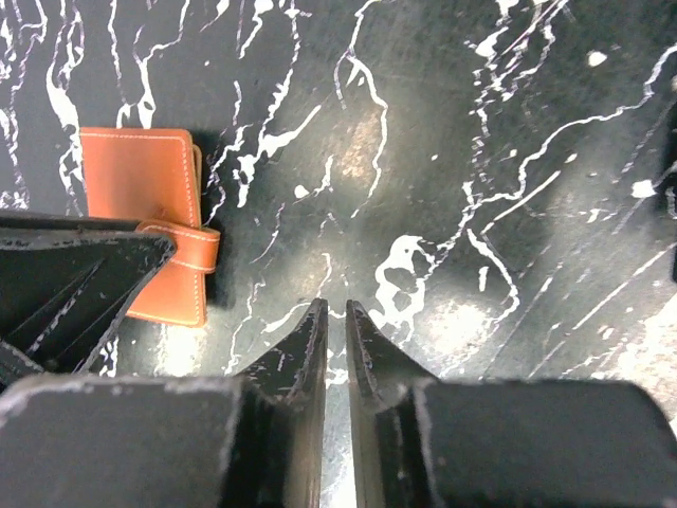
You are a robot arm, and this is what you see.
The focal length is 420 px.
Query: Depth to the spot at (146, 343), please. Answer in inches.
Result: 10.4 inches.
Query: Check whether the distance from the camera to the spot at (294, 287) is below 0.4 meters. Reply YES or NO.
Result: YES.
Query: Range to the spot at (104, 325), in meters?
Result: 0.180 meters.
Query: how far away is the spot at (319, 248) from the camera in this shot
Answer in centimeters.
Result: 20.0 centimeters.
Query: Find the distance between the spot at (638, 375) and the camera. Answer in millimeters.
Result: 163 millimeters.
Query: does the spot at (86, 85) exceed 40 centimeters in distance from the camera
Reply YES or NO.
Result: NO.
